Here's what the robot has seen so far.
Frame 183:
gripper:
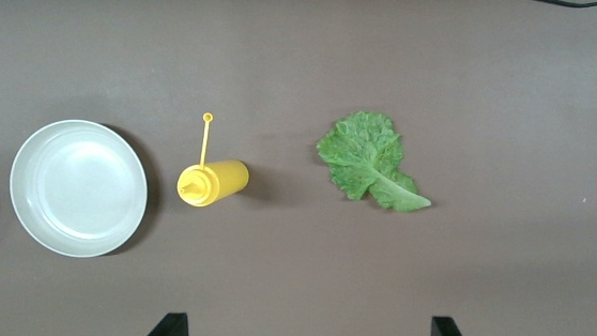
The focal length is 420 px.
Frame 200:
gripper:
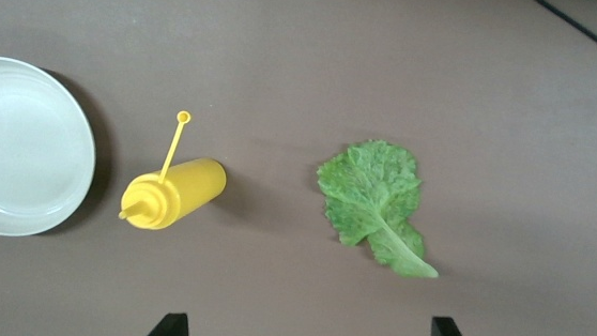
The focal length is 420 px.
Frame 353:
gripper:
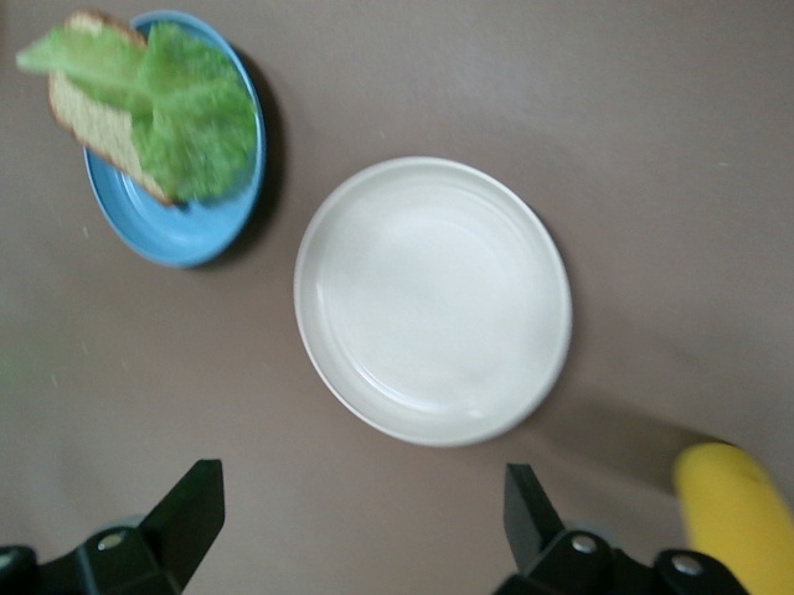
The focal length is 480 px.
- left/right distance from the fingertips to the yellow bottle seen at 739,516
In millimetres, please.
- right 173 mm
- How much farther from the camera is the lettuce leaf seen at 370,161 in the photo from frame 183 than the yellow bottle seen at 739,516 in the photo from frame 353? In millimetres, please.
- 348 mm
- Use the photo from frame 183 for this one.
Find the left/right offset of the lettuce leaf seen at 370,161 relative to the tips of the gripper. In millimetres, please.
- right 56 mm
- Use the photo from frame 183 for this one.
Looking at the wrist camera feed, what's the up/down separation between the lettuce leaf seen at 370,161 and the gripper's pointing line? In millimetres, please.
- up 31 mm
